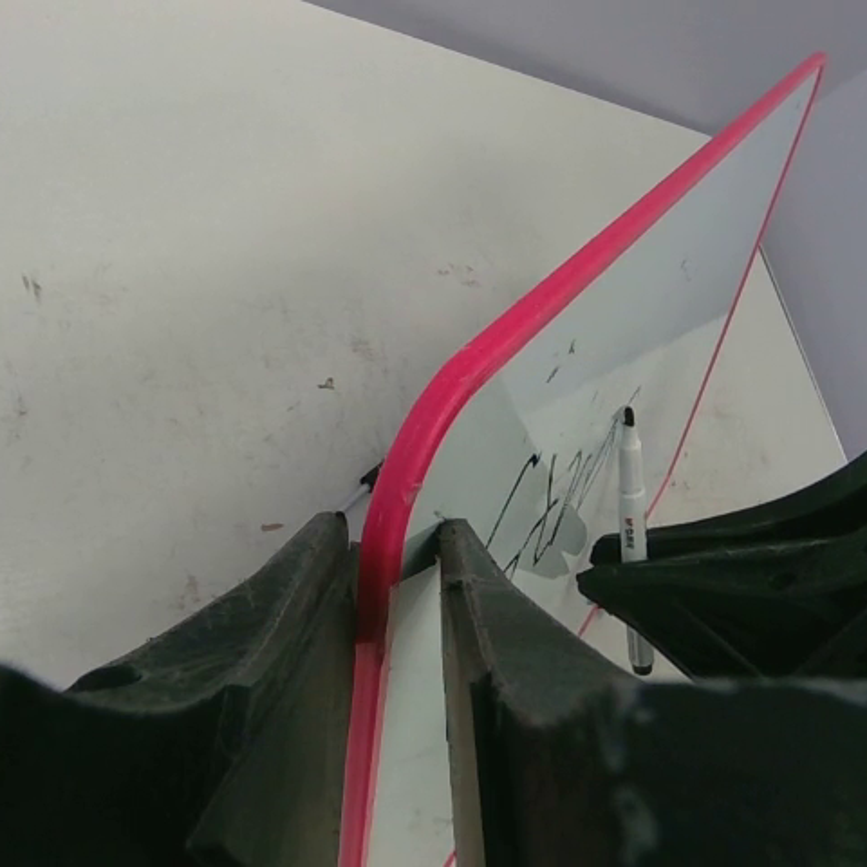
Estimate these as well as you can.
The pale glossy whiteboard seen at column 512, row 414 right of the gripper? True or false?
True.
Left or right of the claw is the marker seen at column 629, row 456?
Right.
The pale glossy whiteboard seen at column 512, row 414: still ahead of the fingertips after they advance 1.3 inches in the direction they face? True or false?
False.
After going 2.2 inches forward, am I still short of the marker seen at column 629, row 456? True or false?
True.
